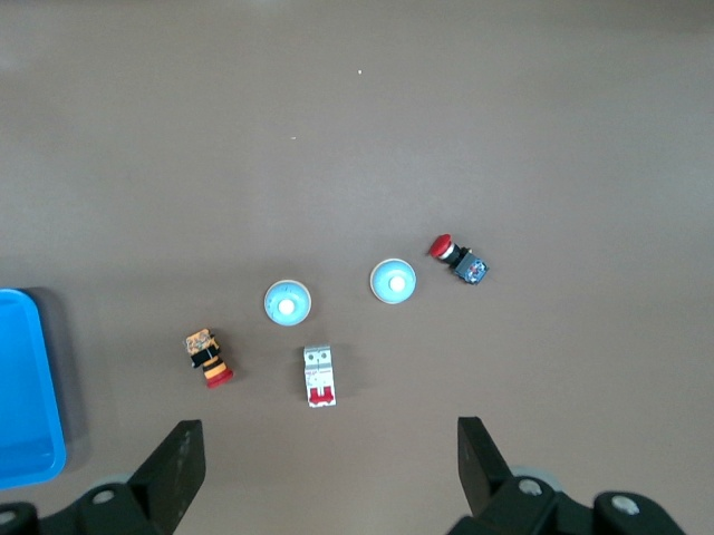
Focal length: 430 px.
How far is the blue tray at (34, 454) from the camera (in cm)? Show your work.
Physical size ≈ 24.5 cm
Edge pixels: (32, 301), (32, 483)
Size in the image = 483 − 301 = 182 px
Depth = focal length × physical size ÷ size in the image = 430 × 24.5 ÷ 182 = 57.9 cm
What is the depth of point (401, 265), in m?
0.596
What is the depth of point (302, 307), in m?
0.587
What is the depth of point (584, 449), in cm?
67.7
